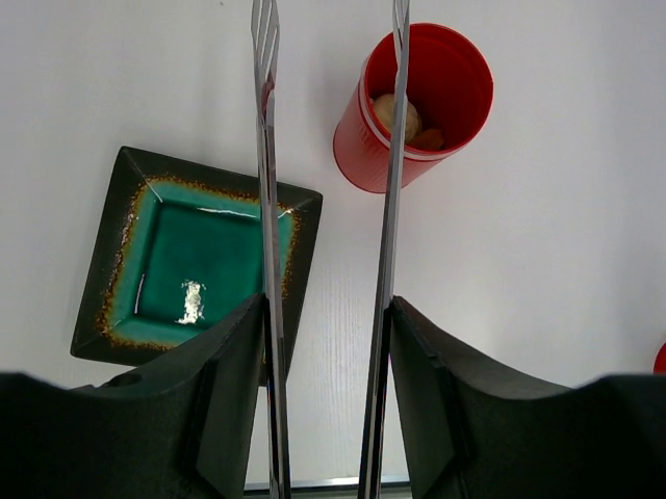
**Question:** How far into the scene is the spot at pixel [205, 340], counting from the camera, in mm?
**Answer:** 98 mm

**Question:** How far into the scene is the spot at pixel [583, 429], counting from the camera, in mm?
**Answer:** 40 mm

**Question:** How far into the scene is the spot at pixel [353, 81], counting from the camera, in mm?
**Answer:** 459 mm

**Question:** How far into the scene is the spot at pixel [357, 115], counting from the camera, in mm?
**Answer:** 336 mm

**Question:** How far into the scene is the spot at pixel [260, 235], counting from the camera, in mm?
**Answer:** 423 mm

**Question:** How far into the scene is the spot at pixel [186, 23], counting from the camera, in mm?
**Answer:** 431 mm

